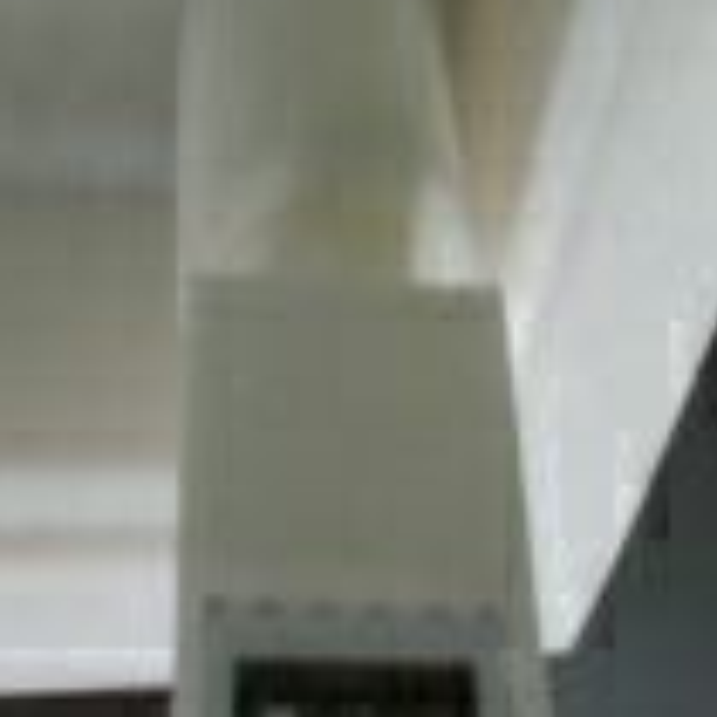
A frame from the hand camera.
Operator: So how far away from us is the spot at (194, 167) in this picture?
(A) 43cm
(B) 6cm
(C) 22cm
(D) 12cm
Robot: D
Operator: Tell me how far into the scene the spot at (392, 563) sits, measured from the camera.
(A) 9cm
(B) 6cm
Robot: A
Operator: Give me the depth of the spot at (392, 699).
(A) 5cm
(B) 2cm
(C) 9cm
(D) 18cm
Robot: C
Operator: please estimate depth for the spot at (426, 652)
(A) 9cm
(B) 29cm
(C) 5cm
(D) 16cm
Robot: A
